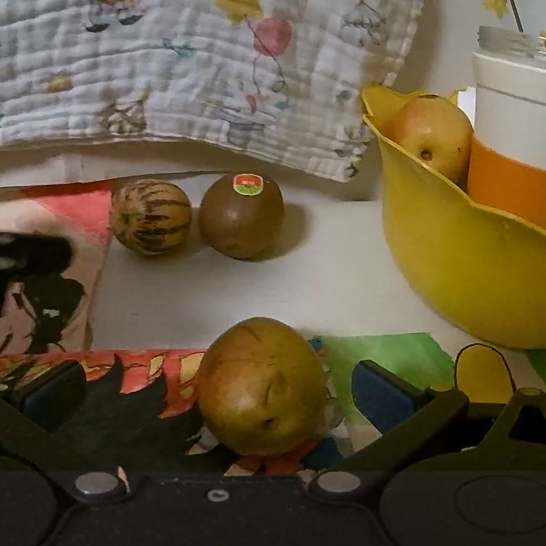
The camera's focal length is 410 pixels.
Is the striped round fruit at (151, 218) or is the yellow bowl at (491, 282) the farther one from the camera? striped round fruit
The printed white cloth at (104, 22) and the white-orange jar at (537, 149): distance, in cm? 24.8
Planning a pinch grasp: is the yellow-green apple at (261, 387) narrower than the 7 centimetres finger gap? Yes
Estimate the distance that separates the striped round fruit at (151, 218) and the sticker at (248, 184). Answer in cm. 6.3
